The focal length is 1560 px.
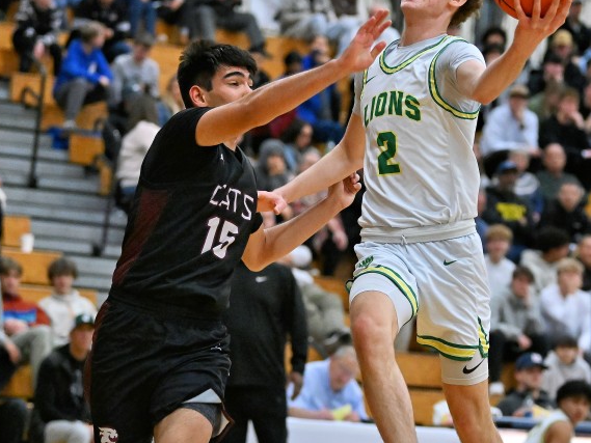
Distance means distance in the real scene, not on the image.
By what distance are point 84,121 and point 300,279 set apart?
410 cm

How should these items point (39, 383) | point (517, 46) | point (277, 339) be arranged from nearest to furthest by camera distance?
point (517, 46), point (277, 339), point (39, 383)

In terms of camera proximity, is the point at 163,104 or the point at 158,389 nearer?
the point at 158,389

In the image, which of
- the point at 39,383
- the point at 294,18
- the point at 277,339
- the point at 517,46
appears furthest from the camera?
the point at 294,18

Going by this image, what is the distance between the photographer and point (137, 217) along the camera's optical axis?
5469 mm

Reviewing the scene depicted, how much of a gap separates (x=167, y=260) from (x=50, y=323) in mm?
8784

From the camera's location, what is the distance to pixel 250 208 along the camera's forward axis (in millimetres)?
5591

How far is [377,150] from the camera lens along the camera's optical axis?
5851mm

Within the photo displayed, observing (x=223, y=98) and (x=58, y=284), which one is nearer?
(x=223, y=98)

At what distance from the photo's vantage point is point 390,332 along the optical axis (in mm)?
5454

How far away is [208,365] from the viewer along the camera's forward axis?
534 centimetres

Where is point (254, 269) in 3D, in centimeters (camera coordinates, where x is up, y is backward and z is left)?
(-19, -610, 16)

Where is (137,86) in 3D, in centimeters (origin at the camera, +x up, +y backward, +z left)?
(148, -1740, 173)

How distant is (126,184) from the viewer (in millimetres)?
15936

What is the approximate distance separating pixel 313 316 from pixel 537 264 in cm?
290

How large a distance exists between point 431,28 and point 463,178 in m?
0.61

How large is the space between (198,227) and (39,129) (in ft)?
40.9

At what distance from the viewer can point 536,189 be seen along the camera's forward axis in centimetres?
1801

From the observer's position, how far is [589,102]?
1987 centimetres

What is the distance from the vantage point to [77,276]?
1575cm

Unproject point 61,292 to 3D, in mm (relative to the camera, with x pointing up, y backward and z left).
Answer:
(-638, -14149, 2096)

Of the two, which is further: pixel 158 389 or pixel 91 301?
pixel 91 301

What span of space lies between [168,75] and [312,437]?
717cm
